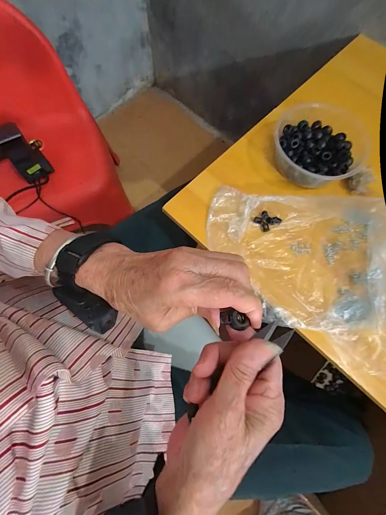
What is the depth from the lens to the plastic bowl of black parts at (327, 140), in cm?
40.9
